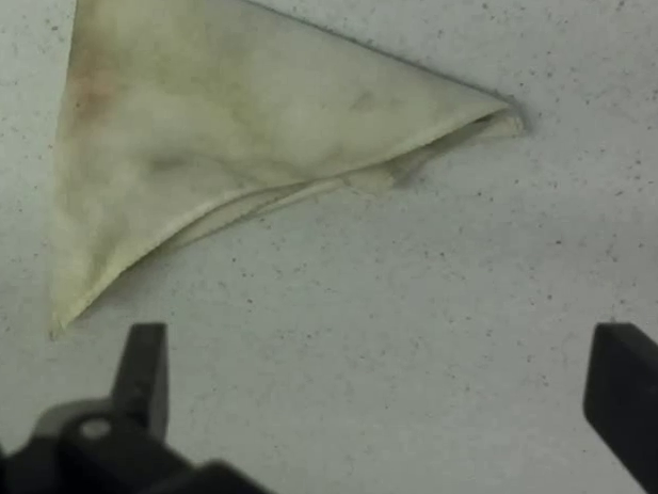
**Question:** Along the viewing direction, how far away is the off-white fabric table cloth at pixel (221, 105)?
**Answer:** It's 35.5 cm away.

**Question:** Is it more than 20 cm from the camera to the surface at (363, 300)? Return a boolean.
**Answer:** True

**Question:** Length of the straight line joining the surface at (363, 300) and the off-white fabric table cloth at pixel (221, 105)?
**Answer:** Approximately 13.6 cm.

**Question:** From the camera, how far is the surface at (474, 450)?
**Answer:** Depth: 48.6 cm.

